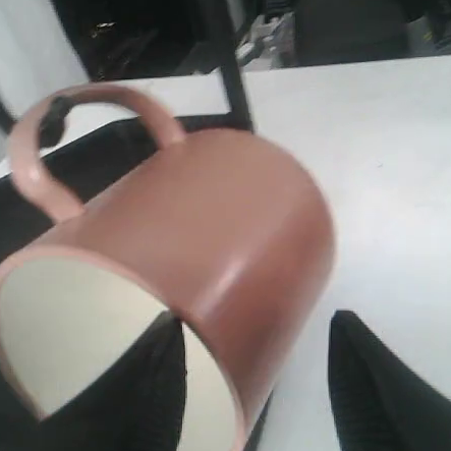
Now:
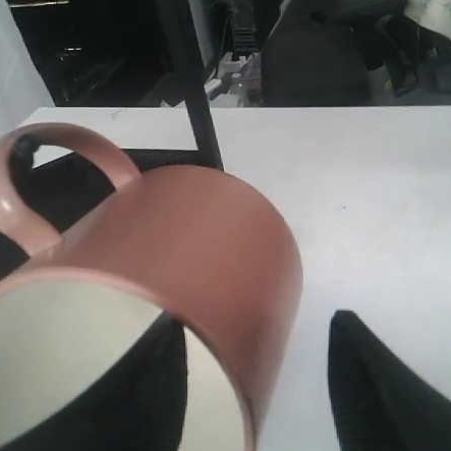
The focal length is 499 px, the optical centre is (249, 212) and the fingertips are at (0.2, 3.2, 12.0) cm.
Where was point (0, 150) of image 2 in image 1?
[31, 116]
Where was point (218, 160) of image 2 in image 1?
[251, 122]
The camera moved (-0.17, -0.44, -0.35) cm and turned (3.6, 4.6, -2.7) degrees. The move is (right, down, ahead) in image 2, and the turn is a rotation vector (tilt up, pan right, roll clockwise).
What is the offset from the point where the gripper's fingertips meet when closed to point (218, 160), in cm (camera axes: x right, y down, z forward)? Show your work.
Match in image 1: (251, 122)
Lens distortion: small
Without the rotation = (251, 122) rotated by (-3.6, -4.6, 2.7) degrees = (215, 153)
Parallax in y = 153 - 160 = -7 px, too small to triangulate
Estimated depth ~ 31.4 cm
Right of the camera = (x - centre x) * depth / focal length = (218 - 249) * 31.4 / 499 = -2.0 cm
Down from the camera = (y - centre y) * depth / focal length = (160 - 212) * 31.4 / 499 = -3.3 cm
Offset = (right, down, depth) - fingertips = (-2.0, -3.3, 31.4) - (0.2, 3.2, 12.0) = (-2.2, -6.5, 19.4) cm
Would the fingertips close on that exact spot? no
